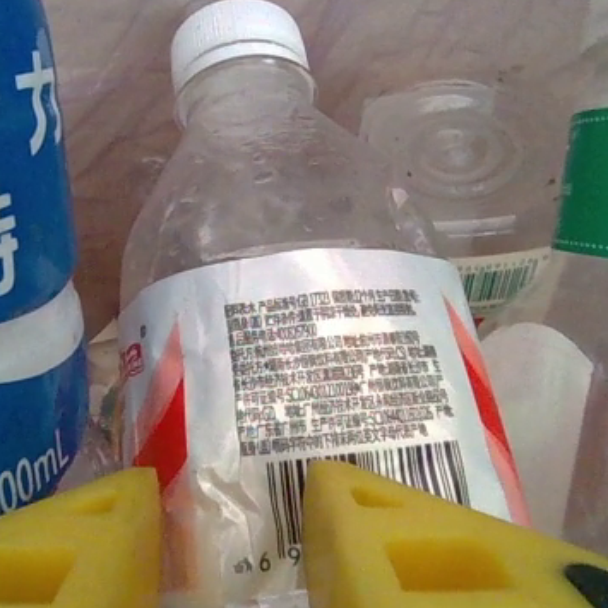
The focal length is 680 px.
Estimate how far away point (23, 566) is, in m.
0.071
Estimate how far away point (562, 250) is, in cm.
12.6
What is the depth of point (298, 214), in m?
0.113
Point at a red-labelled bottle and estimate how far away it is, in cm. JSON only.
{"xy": [322, 372], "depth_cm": 9.7}
